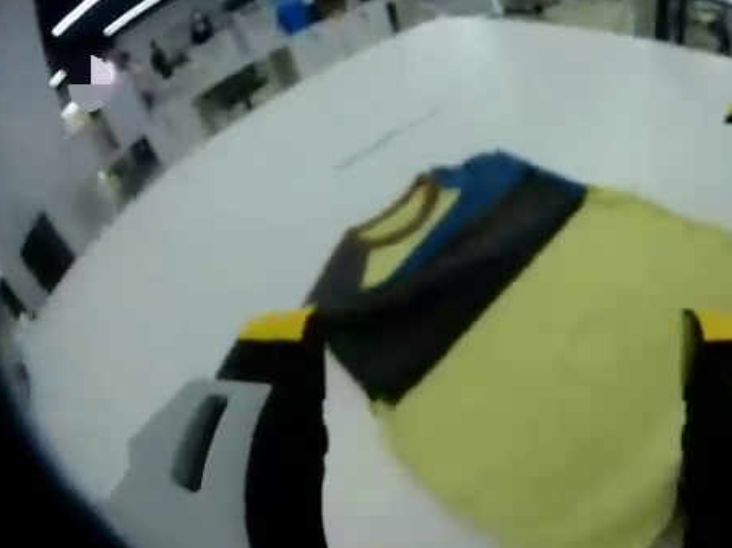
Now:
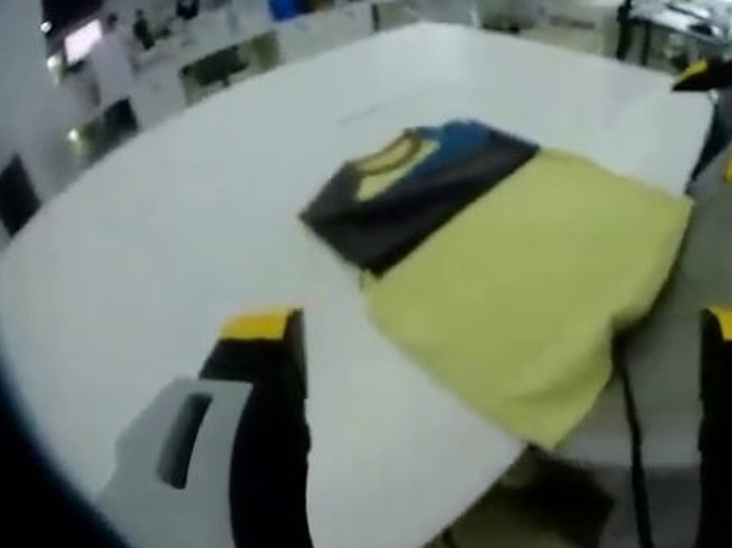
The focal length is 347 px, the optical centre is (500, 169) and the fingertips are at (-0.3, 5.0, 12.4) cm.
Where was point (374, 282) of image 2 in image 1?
[388, 412]
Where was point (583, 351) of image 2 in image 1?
[653, 480]
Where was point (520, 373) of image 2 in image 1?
[571, 519]
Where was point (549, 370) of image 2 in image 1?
[610, 505]
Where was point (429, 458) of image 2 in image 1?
out of view
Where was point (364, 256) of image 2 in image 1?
[375, 377]
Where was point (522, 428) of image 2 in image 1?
out of view
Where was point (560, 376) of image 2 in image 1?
[624, 510]
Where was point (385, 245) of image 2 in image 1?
[399, 361]
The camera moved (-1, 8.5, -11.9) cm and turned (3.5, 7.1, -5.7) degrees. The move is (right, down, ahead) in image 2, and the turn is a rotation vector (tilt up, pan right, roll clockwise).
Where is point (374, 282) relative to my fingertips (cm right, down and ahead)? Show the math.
Match in image 1: (388, 412)
Lens distortion: too large to triangulate
Depth ~ 31.3 cm
Right of the camera ~ -12.5 cm
Down from the camera ~ 11.2 cm
From the fingertips = (right, down, depth) - fingertips = (-12.5, 11.2, 31.3) - (-0.3, 5.0, 12.4) = (-12.2, 6.2, 18.9) cm
If I closed now, would that point be between the fingertips? no
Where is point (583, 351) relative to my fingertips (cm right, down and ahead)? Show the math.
Match in image 1: (653, 480)
Lens distortion: too large to triangulate
Depth ~ 25.9 cm
Right of the camera ~ 7.0 cm
Down from the camera ~ 15.4 cm
From the fingertips = (right, down, depth) - fingertips = (7.0, 15.4, 25.9) - (-0.3, 5.0, 12.4) = (7.3, 10.4, 13.5) cm
If I closed now, would that point be between the fingertips? no
